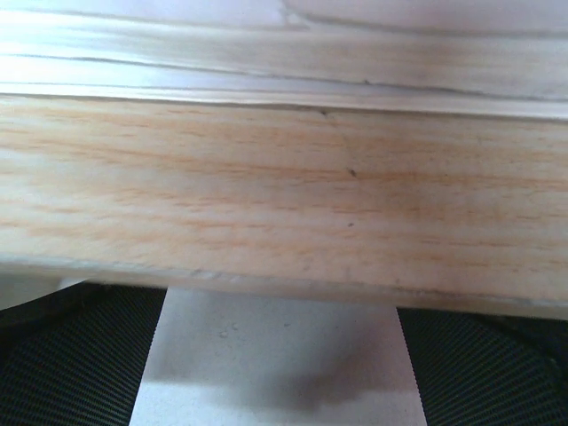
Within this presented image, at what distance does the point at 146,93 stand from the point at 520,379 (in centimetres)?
8.8

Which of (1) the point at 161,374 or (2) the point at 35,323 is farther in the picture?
(1) the point at 161,374

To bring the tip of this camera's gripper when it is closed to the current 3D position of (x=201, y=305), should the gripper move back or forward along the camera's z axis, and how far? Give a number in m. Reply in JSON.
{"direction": "forward", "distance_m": 0.020}

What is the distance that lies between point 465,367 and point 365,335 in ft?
0.260

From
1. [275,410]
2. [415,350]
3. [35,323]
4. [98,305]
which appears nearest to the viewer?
[35,323]

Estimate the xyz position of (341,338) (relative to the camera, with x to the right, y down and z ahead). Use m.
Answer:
(0.027, 0.057, 0.165)

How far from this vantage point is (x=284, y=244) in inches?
2.03

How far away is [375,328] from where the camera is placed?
167 mm

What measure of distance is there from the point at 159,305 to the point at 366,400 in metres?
0.099

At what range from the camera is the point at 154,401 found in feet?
0.500

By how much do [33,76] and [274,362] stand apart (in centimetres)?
14.2

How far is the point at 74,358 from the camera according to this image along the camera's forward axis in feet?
0.272

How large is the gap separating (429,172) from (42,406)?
9.0 cm

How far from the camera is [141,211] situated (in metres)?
0.053

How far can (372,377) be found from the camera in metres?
0.159

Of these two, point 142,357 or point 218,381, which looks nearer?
point 142,357

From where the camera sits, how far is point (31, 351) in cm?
6.9

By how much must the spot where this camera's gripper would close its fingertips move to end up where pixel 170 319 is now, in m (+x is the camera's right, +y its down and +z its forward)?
(-0.052, 0.032, 0.017)

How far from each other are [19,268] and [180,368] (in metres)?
0.123

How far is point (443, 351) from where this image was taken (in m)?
0.101

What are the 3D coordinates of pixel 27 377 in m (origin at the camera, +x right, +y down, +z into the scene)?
(-0.050, 0.031, 0.068)

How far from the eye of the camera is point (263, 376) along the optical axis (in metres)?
0.158

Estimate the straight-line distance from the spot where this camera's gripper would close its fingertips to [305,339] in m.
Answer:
0.045

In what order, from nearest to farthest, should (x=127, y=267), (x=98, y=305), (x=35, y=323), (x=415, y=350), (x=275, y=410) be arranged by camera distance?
(x=127, y=267)
(x=35, y=323)
(x=98, y=305)
(x=415, y=350)
(x=275, y=410)

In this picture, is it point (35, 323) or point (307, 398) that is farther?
point (307, 398)

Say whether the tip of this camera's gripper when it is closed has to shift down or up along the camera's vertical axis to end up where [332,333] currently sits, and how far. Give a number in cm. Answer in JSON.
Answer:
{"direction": "down", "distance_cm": 3.8}

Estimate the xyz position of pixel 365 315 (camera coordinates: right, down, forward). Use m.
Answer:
(0.040, 0.048, 0.170)
